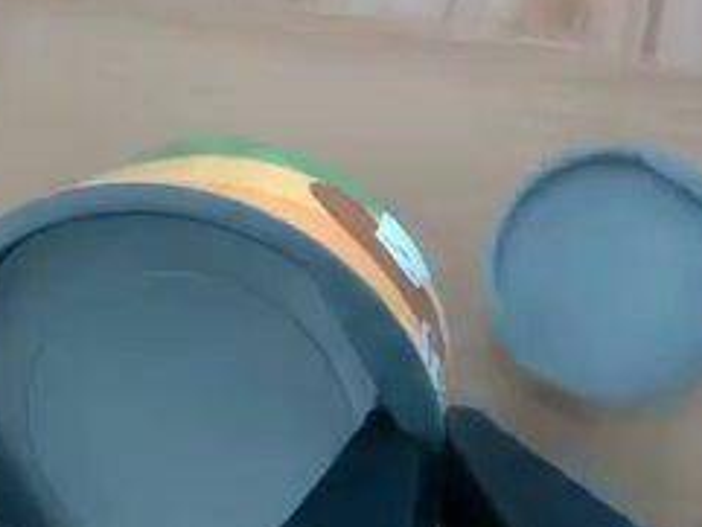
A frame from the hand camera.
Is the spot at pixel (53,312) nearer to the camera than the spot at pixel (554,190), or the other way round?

the spot at pixel (53,312)

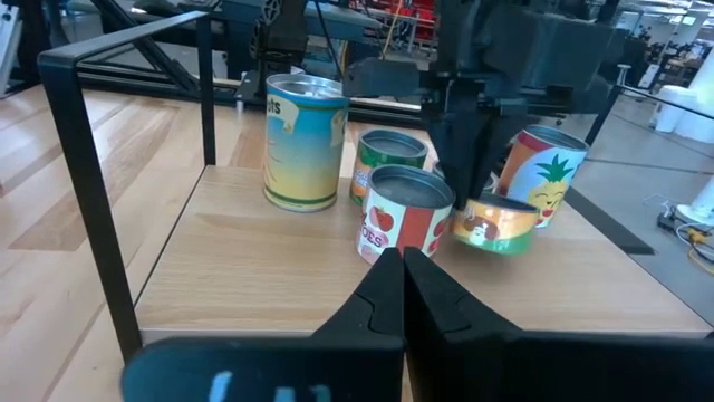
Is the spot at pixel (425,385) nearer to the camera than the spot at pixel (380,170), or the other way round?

the spot at pixel (425,385)

